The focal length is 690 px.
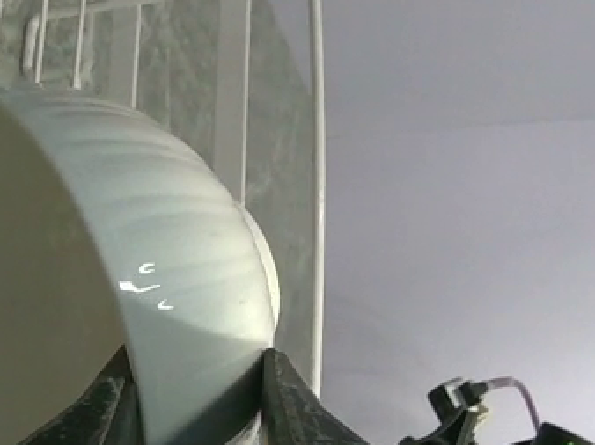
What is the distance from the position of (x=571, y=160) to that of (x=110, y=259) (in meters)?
0.98

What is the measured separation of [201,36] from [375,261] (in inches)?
20.89

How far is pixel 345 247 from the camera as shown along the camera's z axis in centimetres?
103.2

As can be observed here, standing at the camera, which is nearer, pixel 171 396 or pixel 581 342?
pixel 171 396

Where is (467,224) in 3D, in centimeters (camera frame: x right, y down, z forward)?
(23.5, 0.4, 100.6)

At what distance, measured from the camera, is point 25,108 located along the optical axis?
12.8cm

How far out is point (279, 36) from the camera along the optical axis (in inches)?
32.78

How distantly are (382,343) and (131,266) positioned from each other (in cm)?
89.4

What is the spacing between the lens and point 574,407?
0.91 meters

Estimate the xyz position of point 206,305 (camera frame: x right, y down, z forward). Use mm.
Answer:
(-16, 15, 123)

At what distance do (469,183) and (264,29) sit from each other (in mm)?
408

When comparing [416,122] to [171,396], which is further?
[416,122]

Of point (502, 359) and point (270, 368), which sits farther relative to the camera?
point (502, 359)

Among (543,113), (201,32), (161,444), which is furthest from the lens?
(543,113)

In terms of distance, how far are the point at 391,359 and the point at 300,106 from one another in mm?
369

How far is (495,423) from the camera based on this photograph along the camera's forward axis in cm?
91.9

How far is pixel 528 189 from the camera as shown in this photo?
1002 millimetres

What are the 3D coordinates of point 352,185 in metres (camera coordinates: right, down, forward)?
(0.080, -0.054, 1.059)

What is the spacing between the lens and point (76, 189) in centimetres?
11.4

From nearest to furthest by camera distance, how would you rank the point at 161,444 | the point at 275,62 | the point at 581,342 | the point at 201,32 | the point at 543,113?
the point at 161,444 < the point at 201,32 < the point at 275,62 < the point at 581,342 < the point at 543,113

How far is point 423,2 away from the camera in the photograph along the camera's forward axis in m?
0.78

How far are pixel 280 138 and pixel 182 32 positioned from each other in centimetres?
30.7

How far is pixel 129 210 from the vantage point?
0.12 metres
